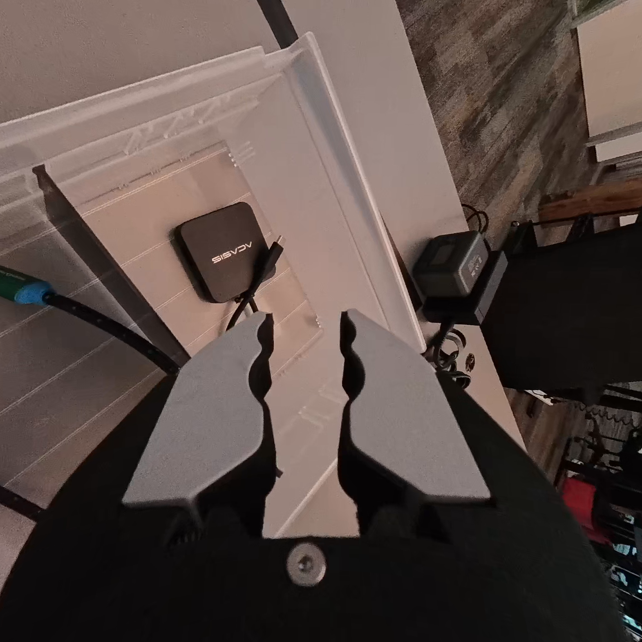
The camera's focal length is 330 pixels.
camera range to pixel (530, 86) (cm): 232.8
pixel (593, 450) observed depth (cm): 379.9
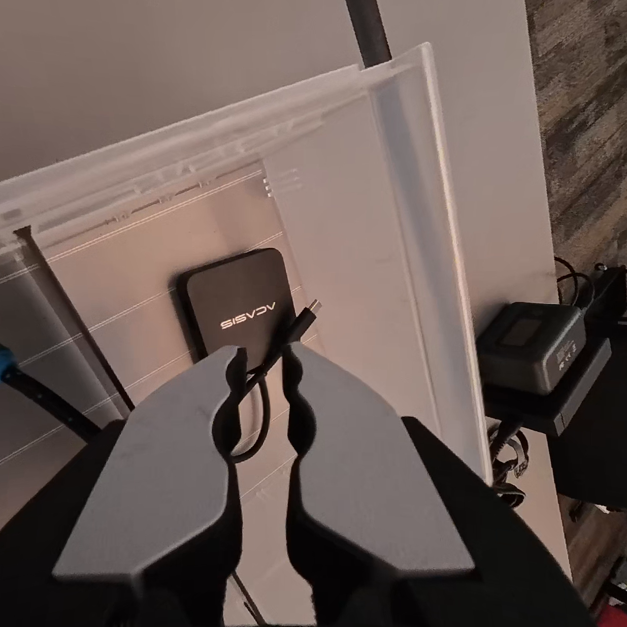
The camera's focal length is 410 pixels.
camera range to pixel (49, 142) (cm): 17.5
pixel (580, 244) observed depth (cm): 213.4
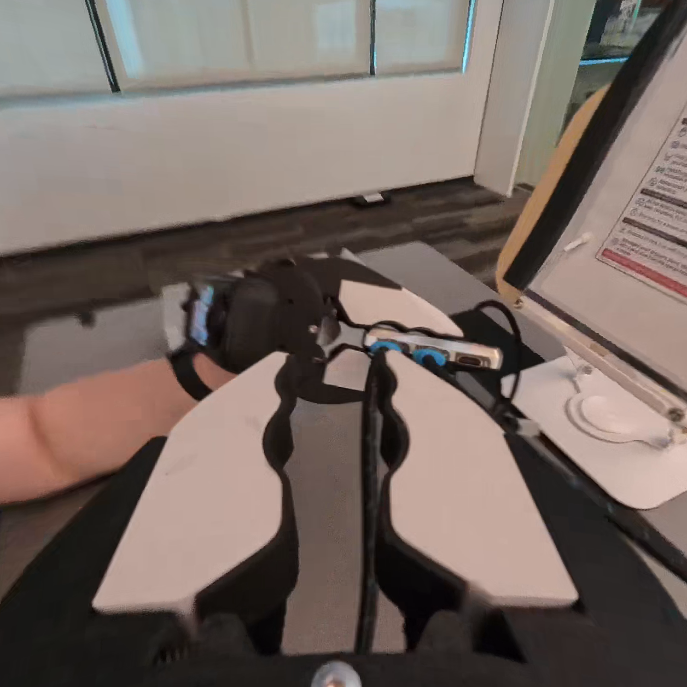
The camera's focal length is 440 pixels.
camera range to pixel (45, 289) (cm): 231.1
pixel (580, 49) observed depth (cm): 307.8
